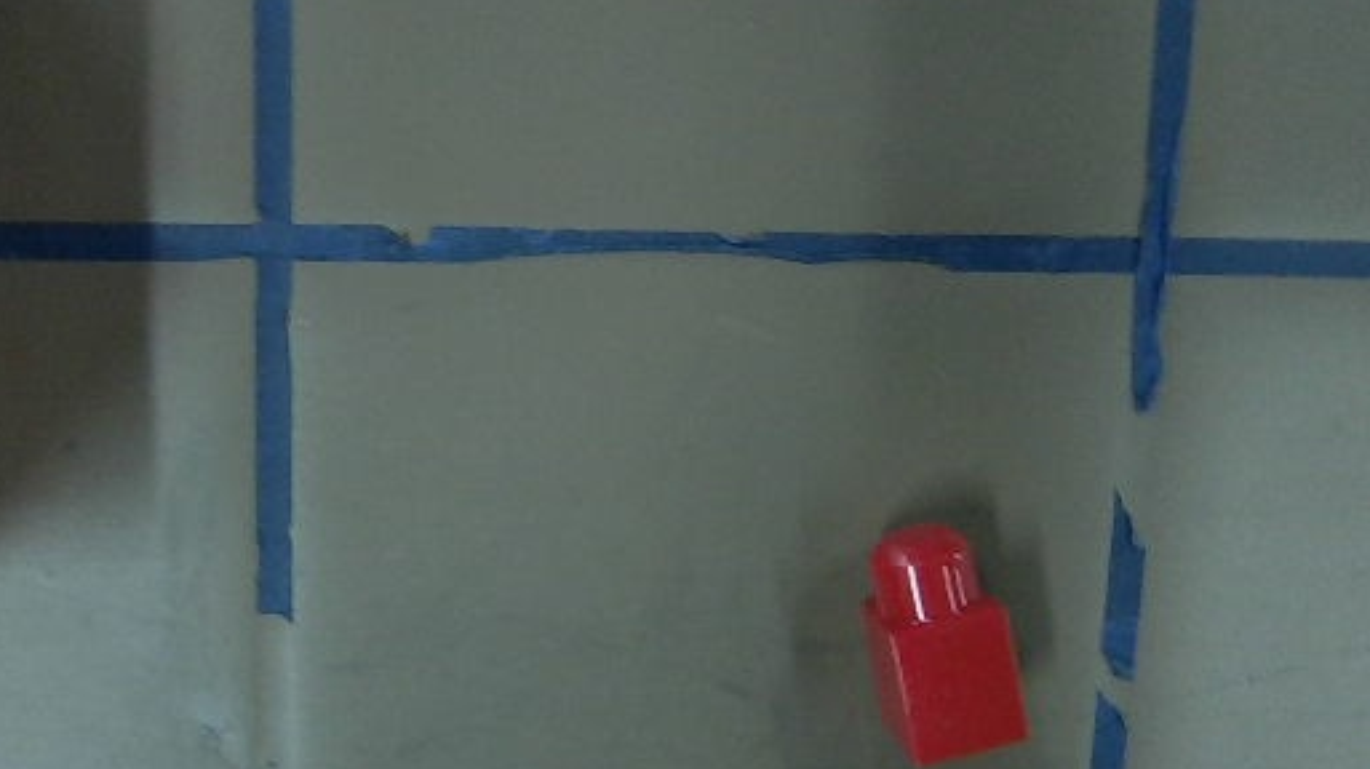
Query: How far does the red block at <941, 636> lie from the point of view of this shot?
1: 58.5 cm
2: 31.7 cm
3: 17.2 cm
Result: 2: 31.7 cm
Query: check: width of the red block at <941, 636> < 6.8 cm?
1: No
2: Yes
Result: 2: Yes
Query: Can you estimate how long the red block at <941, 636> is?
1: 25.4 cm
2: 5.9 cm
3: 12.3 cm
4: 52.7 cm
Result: 2: 5.9 cm
